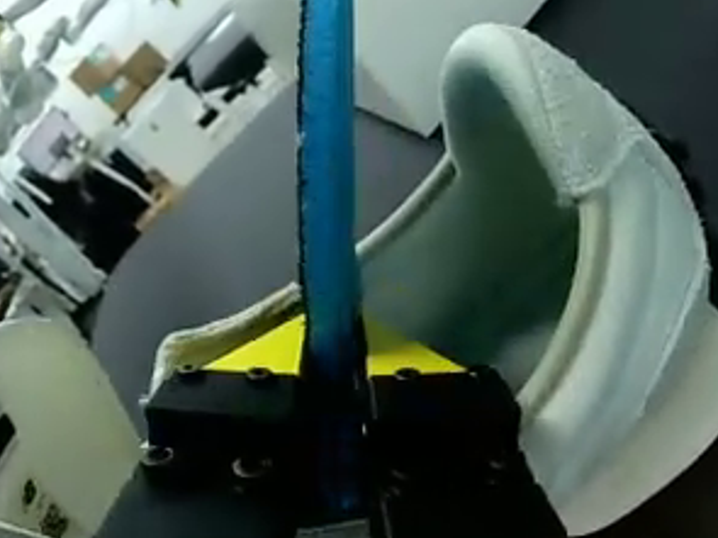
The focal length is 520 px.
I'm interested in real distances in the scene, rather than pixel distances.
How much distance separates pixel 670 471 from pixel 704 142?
129mm

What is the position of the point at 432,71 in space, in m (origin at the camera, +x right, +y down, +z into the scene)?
(0.047, -0.122, 0.303)

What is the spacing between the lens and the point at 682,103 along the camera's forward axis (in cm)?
18.9

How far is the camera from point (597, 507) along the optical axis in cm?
13.1

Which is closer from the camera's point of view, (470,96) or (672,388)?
(470,96)

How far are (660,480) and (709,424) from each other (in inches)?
0.81

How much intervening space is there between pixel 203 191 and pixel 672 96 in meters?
0.53

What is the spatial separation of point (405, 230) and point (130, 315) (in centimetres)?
45.4

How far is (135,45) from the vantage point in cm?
375.3

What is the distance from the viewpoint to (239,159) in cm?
58.4

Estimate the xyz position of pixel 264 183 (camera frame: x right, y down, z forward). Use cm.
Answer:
(-9.0, -8.0, 48.1)

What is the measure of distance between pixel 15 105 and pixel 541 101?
5.691ft

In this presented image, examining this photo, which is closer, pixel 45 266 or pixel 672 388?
pixel 672 388

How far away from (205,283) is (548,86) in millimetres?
378

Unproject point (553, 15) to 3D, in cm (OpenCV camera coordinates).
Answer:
(13.5, -16.2, 29.9)

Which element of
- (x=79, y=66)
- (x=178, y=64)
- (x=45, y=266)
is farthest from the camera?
(x=79, y=66)

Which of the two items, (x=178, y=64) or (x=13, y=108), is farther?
(x=178, y=64)

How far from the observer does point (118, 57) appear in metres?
3.70

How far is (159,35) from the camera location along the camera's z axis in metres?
3.78

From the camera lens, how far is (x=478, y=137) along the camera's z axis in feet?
0.41

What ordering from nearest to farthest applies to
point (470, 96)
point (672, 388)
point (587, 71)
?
1. point (470, 96)
2. point (672, 388)
3. point (587, 71)

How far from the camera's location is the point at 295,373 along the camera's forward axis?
0.10m

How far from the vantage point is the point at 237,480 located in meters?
0.08
